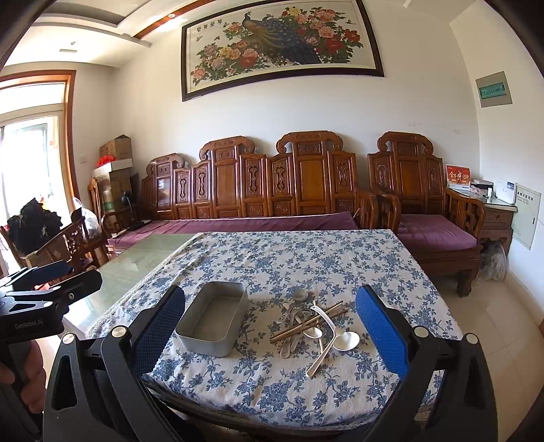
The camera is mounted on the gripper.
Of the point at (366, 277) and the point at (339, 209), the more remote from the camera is the point at (339, 209).
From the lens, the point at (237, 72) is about 144 cm away.
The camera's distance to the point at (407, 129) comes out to 130 cm.
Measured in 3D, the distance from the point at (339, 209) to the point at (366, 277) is 103 cm.
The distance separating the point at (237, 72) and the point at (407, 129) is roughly 152 cm.
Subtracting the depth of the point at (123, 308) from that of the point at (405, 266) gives 9 cm.
